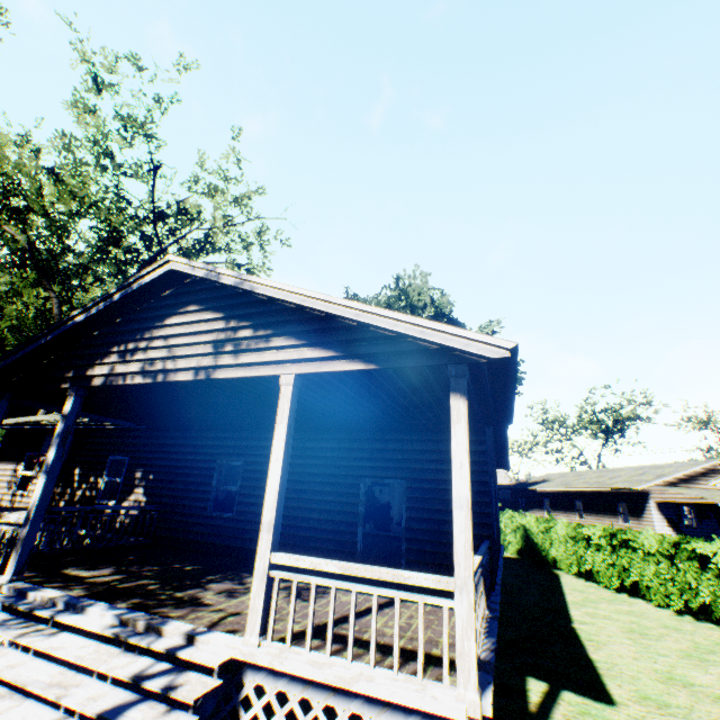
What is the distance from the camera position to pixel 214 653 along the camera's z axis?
4.27m

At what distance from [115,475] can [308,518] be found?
16324 mm

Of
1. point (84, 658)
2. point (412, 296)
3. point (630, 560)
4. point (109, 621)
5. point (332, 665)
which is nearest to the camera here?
point (332, 665)

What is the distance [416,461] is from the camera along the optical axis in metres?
9.26

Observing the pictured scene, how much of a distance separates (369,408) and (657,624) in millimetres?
10597

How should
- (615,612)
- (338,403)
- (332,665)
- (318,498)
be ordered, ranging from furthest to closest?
(615,612) > (318,498) > (338,403) > (332,665)

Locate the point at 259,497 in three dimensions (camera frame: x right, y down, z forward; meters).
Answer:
(-2.93, 4.02, 10.49)

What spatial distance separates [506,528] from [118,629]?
22385mm

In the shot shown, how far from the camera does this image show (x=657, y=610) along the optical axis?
11.5 m

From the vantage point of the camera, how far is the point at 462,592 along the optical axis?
12.3 ft

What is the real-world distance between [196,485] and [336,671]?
9079mm

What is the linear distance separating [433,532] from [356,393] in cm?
459

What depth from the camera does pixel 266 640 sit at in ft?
14.3

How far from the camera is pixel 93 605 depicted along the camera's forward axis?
17.3ft

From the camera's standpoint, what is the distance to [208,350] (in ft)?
20.6

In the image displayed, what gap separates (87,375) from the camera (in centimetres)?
726

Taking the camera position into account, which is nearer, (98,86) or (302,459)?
(302,459)

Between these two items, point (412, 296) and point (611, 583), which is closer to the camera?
point (611, 583)

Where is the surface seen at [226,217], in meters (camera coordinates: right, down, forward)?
(-8.89, -9.49, 24.00)

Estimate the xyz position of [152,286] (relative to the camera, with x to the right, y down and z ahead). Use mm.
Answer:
(-4052, -1438, 7027)

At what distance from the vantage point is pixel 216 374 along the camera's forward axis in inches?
237

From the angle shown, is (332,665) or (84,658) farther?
(84,658)

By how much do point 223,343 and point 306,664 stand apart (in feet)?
15.2
